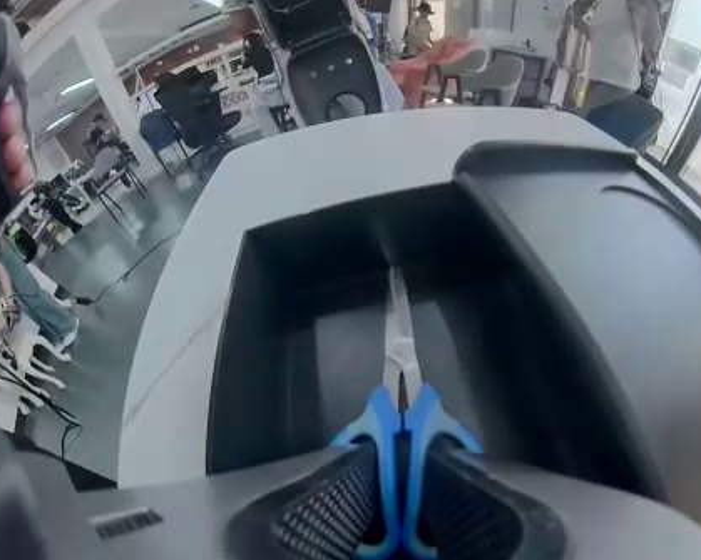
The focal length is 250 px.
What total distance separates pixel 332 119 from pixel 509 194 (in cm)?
108.9

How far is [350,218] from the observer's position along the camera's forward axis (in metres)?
0.145

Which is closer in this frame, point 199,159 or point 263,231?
point 263,231

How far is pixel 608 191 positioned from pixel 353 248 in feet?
0.506

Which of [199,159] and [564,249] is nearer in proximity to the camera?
[564,249]

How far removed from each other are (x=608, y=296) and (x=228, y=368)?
0.499 ft

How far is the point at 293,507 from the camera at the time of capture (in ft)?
0.185

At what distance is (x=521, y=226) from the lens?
3.48 inches

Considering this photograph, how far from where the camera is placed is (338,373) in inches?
5.55

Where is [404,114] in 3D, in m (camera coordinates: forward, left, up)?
(0.400, -0.078, 0.285)

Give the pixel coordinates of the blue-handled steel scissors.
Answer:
[400, 392]

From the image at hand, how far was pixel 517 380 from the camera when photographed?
114 mm

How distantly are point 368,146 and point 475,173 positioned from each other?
247mm

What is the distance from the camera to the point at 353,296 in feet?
0.558

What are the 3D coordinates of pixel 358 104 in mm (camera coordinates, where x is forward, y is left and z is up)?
(928, -7, 686)

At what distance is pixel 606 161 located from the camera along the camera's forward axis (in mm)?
106

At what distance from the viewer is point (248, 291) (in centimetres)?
13.4

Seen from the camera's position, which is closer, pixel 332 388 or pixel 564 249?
pixel 564 249
